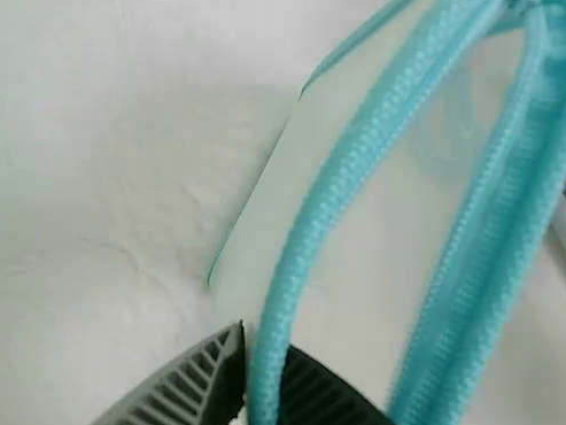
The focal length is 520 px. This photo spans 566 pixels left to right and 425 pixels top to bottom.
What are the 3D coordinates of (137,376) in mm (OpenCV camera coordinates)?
(-83, 93, 291)

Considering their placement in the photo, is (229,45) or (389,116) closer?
(389,116)

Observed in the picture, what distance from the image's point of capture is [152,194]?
30.7 centimetres

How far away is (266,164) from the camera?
0.308 meters

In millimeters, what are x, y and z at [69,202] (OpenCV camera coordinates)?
(-128, -6, 310)

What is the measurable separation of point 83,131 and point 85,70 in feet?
0.127

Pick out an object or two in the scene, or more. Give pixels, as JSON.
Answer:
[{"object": "open pouch", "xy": [389, 185]}]

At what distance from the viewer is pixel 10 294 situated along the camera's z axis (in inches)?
11.91

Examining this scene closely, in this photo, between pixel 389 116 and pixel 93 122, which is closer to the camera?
pixel 389 116

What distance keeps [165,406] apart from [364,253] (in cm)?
20.7

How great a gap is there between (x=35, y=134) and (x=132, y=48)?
80 millimetres

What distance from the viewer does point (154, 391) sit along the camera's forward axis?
10.5 cm

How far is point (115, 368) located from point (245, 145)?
0.488 ft

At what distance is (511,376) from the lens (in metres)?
0.283

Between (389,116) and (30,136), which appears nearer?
(389,116)

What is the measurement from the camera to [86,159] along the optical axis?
1.028ft

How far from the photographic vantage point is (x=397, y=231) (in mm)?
287

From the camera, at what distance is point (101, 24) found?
1.073 ft
